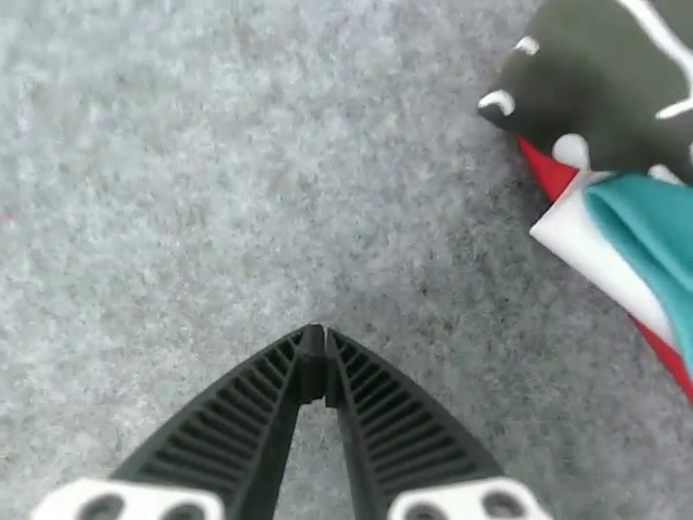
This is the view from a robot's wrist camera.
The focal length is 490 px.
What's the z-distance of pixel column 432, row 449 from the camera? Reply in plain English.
Approximately 8.8 cm.
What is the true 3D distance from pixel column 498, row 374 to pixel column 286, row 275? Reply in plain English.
I get 6.9 cm.
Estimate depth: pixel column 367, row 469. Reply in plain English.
It's 8.4 cm away.
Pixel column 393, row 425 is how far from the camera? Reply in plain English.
Estimated at 9.4 cm.
